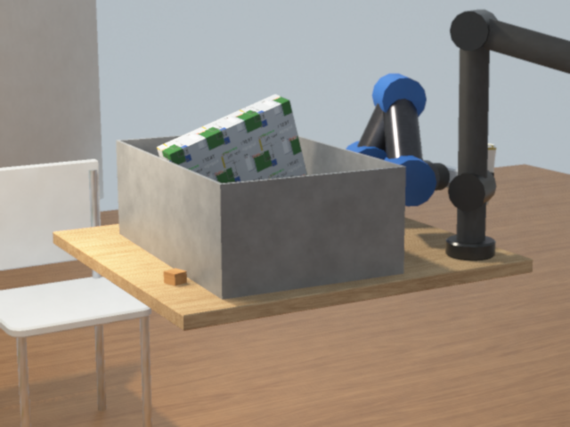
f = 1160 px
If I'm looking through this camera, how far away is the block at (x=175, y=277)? 7.4 ft
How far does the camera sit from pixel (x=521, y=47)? 7.6 ft
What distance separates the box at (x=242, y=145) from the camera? 8.1 ft
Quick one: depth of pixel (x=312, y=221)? 7.3 ft
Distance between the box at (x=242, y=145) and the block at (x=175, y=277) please 1.2 ft
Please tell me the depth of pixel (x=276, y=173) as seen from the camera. 8.3 ft
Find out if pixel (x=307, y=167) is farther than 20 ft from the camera nope
